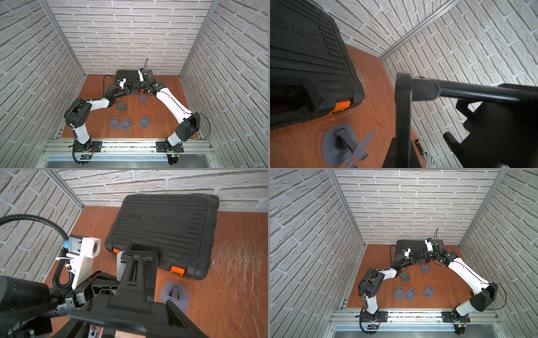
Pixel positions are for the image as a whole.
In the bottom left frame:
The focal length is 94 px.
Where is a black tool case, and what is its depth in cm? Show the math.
Location: (167, 228)
Opposite edges: (118, 210), (213, 240)
Span in pixels = √((213 - 118)² + (240 - 210)²) = 100 px
Real span ≈ 35.7 cm
Distance = focal length × real span / span in pixels = 94 × 35.7 / 100 = 33.6 cm
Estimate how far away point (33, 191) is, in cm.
48.7
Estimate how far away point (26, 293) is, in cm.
13.9
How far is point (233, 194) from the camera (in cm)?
32.4
